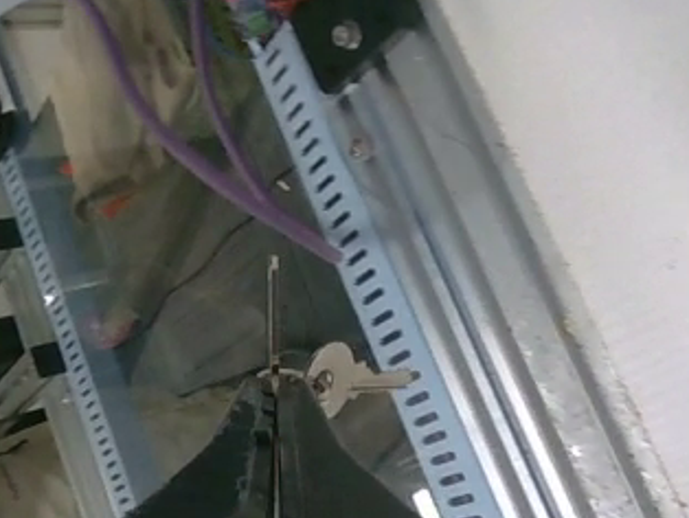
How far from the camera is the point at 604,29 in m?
0.326

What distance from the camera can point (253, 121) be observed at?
49.3 centimetres

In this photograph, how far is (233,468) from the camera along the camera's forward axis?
0.095 m

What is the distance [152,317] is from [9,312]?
0.871 ft

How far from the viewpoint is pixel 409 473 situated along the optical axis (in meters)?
0.444

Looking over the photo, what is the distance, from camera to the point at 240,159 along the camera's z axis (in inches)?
19.29

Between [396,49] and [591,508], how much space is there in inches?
8.76

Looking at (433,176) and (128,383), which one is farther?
(128,383)

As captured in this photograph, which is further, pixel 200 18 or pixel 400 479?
pixel 200 18

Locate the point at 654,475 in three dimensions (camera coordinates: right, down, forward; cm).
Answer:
(12.2, 8.5, 34.2)

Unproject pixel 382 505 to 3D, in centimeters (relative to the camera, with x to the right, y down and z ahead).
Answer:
(0.4, 2.5, 8.7)

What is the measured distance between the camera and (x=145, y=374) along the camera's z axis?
2.276 feet

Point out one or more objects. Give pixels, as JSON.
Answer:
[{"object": "key", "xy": [339, 383]}]

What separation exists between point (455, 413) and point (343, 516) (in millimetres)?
338

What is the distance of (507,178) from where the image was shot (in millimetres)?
370

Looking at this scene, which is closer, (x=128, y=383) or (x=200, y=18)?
(x=200, y=18)

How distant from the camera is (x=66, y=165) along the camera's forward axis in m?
0.778

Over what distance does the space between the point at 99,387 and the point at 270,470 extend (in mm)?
640
